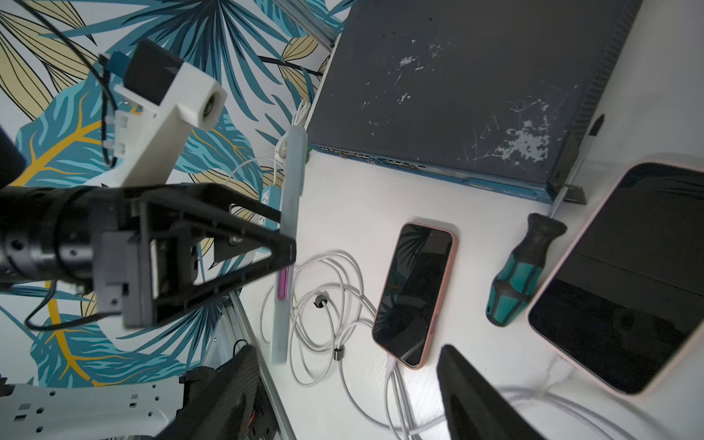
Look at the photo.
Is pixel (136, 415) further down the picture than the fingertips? yes
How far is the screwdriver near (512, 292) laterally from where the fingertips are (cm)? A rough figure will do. 14 centimeters to the right
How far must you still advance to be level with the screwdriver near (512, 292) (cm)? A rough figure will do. 10 centimeters
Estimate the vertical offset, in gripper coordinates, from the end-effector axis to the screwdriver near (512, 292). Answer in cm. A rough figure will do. 6 centimeters down
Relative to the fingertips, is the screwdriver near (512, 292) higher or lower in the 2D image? higher
